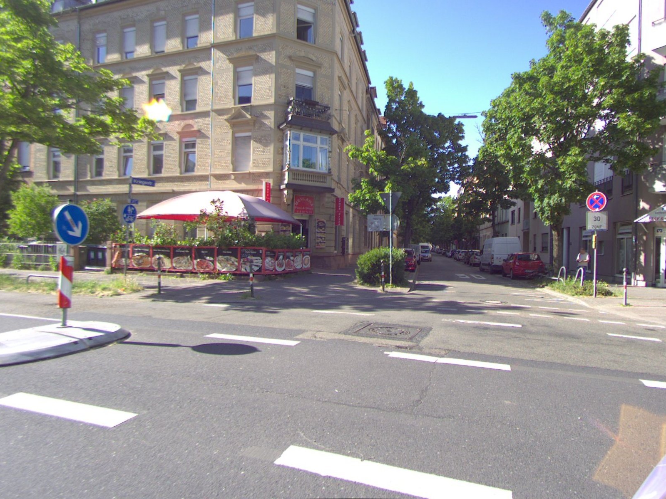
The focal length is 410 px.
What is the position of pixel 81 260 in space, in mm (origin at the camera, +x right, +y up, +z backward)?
(-11920, -474, -20259)

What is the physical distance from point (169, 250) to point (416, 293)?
10.5 metres

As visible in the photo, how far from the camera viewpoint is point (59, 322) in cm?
753

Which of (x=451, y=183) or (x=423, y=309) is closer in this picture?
(x=423, y=309)

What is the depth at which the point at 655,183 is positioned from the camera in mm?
16030

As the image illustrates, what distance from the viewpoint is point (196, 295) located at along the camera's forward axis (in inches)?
457

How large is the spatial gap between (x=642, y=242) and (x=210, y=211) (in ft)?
61.2

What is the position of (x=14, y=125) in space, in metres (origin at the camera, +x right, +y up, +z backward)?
(-10.42, 3.93, -14.01)

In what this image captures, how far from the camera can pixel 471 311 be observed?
9.27 meters

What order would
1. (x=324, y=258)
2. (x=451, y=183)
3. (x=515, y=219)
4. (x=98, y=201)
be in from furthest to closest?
(x=515, y=219), (x=451, y=183), (x=98, y=201), (x=324, y=258)

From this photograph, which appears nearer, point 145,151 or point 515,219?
point 145,151

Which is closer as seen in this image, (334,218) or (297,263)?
(297,263)

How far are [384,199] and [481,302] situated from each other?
539 centimetres

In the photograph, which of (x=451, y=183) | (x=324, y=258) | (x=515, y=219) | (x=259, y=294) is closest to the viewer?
(x=259, y=294)

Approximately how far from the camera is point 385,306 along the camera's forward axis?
9853 millimetres

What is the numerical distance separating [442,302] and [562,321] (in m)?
3.26

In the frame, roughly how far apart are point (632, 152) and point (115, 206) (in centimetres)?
2716

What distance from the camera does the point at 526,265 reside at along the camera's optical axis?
71.1 feet

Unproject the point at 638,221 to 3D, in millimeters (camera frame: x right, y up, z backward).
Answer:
(13666, 1227, -17825)

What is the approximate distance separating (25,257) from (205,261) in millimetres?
10659

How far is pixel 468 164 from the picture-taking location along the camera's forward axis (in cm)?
3376

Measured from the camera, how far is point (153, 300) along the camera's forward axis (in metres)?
10.9

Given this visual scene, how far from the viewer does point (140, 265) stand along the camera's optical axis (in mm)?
18033
